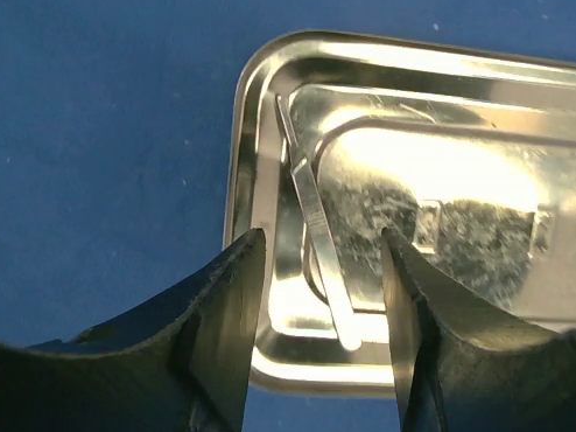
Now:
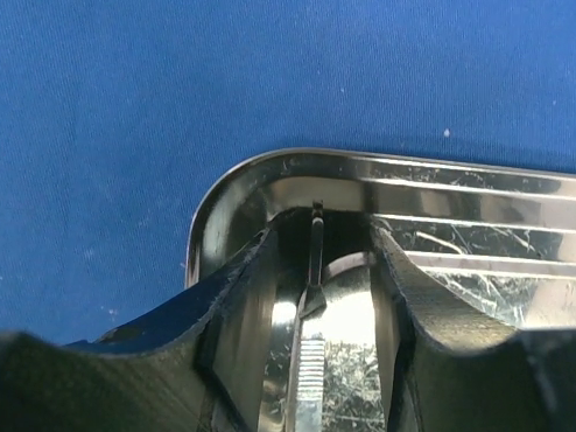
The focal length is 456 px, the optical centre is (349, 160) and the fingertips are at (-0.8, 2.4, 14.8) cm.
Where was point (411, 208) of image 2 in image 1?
[399, 84]
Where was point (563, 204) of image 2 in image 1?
[509, 85]
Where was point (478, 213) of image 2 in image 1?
[448, 90]
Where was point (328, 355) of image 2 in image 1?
[336, 198]
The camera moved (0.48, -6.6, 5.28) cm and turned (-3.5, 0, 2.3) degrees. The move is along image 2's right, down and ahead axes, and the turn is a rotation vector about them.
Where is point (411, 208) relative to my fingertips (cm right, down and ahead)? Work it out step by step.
In image 1: (399, 84)
Lens distortion: small
Corrected for the turn = (399, 84) rotated by (3.5, 0, -2.3) degrees = (396, 53)
Parallax in y = 53 - 208 = -155 px
Pixels from centre = 53 - 160 = -107 px
Depth = (focal length * move down - pixels from centre * move ahead) / parallax = (456 * (-6.6) - (-107) * 5.28) / (-155) = (-3009.6 - (-564.96)) / (-155) = -2444.64 / (-155) = 15.8 cm
Right of the camera = (x - centre x) * depth / focal length = (411 - 349) * 15.8 / 456 = 2.1 cm
Down from the camera = (y - centre y) * depth / focal length = (208 - 160) * 15.8 / 456 = 1.7 cm
From the fingertips = (right, down, depth) - fingertips = (2.1, 1.7, 15.8) - (-0.8, 2.4, 14.8) = (2.9, -0.7, 1.0) cm
Between the fingers? maybe
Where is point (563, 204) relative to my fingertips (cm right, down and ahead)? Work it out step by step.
In image 1: (509, 85)
Lens distortion: small
Corrected for the turn = (509, 85) rotated by (3.5, 0, -2.3) degrees = (507, 50)
Parallax in y = 50 - 204 = -154 px
Pixels from centre = 50 - 160 = -110 px
Depth = (focal length * move down - pixels from centre * move ahead) / parallax = (456 * (-6.6) - (-110) * 5.28) / (-154) = (-3009.6 - (-580.8)) / (-154) = -2428.8 / (-154) = 15.8 cm
Right of the camera = (x - centre x) * depth / focal length = (563 - 349) * 15.8 / 456 = 7.4 cm
Down from the camera = (y - centre y) * depth / focal length = (204 - 160) * 15.8 / 456 = 1.5 cm
From the fingertips = (right, down, depth) - fingertips = (7.4, 1.5, 15.8) - (-0.8, 2.4, 14.8) = (8.2, -0.9, 1.0) cm
Between the fingers? no
